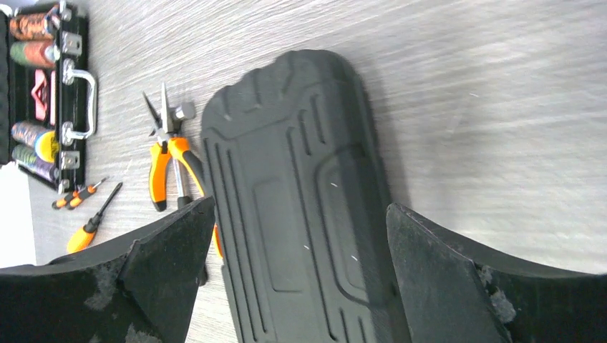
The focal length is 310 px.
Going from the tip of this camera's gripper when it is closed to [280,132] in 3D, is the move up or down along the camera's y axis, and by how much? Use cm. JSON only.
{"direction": "up", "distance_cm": 4.5}

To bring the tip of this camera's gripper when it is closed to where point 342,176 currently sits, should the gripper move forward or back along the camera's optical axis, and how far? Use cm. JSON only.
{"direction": "forward", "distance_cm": 4.4}

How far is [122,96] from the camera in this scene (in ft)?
1.472

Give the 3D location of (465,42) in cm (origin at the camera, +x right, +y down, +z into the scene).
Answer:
(10.9, -8.9, 21.0)

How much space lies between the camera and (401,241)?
0.125m

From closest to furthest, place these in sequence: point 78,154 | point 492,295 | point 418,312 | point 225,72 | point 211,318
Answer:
point 492,295, point 418,312, point 225,72, point 211,318, point 78,154

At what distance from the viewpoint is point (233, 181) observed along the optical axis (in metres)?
0.240

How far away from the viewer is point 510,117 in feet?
0.650

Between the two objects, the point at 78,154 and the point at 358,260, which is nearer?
the point at 358,260

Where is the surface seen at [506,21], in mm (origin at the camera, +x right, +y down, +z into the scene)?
(129, -97, 196)

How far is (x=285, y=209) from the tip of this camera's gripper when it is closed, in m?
0.066

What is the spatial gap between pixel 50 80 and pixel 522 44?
2.221ft

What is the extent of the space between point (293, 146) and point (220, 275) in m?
0.219

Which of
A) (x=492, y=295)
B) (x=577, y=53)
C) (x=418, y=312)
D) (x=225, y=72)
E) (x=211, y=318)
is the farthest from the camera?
(x=211, y=318)

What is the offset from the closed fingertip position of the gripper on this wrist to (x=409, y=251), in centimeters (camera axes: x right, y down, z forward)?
(4.2, 1.3, -3.3)

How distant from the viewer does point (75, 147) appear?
0.500 m

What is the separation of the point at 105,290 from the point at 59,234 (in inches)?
27.36

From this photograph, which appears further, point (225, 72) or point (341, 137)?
point (225, 72)

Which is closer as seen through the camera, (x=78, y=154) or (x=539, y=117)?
(x=539, y=117)

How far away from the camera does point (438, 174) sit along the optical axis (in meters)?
0.224

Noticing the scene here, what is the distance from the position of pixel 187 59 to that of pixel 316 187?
0.263 meters

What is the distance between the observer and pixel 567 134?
18.3 centimetres

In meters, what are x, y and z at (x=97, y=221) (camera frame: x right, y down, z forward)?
(-0.336, 0.080, 0.496)

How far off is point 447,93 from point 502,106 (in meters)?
0.036

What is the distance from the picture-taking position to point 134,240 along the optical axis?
0.299 ft

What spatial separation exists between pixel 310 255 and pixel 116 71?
0.428 metres

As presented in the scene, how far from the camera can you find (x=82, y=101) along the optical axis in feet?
1.622
